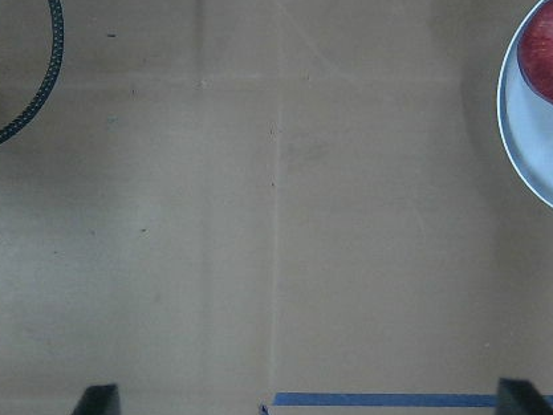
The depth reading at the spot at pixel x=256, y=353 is 46.9 cm.
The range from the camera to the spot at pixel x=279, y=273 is 46.0 cm.
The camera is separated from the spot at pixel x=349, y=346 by 47.1 cm.
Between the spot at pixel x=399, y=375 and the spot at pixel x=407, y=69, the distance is 22.9 cm.
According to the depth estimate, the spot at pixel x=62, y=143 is 43.8 cm from the camera.
